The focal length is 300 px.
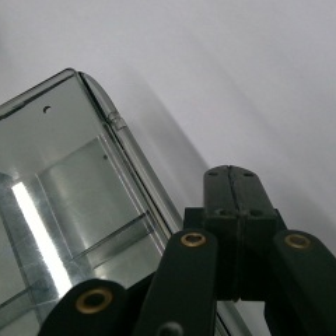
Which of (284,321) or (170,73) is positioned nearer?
(284,321)

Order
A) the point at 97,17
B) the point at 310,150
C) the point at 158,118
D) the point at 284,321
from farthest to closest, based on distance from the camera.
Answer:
1. the point at 97,17
2. the point at 158,118
3. the point at 310,150
4. the point at 284,321

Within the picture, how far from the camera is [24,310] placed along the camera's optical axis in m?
0.134

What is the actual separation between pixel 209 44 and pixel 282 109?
0.056 meters

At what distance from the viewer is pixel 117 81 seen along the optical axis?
173 mm

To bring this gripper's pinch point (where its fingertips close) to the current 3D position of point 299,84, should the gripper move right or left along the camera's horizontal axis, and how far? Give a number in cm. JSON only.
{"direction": "right", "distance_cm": 4.6}

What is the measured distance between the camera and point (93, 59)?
0.596 feet

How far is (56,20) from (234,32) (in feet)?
0.375

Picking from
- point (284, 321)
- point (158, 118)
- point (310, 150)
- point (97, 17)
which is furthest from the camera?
point (97, 17)

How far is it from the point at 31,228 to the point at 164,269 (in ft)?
0.376

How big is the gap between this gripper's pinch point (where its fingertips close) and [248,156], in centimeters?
3.8

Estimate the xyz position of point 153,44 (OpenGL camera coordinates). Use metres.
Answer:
(-0.008, 0.071, -0.175)

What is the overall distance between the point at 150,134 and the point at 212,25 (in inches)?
2.86

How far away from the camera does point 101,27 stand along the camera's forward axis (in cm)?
18.9

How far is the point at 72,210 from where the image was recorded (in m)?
0.154

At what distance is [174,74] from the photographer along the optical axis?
0.541 feet

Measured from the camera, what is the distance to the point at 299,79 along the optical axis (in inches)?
5.76

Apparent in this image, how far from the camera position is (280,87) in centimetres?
14.7

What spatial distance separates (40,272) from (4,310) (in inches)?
0.77

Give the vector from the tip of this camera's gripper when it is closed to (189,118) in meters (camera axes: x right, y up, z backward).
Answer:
(-0.008, 0.034, -0.044)

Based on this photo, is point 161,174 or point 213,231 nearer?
point 213,231

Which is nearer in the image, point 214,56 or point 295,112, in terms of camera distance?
point 295,112

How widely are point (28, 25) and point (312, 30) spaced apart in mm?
174

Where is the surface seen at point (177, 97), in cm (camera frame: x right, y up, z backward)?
(0.5, 3.7, -16.0)

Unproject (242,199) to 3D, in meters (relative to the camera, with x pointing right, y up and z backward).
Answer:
(0.021, -0.009, -0.083)

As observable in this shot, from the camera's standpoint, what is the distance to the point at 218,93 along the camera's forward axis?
15.5 centimetres

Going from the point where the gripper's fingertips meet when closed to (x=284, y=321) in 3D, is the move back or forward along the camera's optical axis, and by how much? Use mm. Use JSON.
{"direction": "back", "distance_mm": 49}
